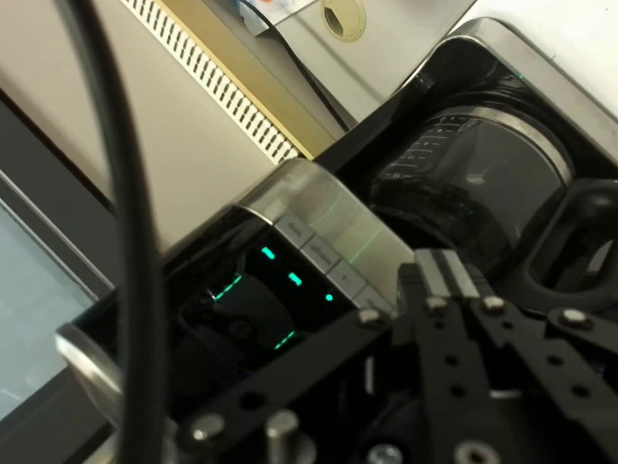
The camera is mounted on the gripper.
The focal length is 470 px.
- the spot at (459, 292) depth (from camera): 137 millimeters
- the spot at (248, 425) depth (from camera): 87 millimeters
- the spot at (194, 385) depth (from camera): 197 millimeters
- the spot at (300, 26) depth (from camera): 675 millimeters
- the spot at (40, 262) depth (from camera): 623 millimeters
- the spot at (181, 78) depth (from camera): 672 millimeters
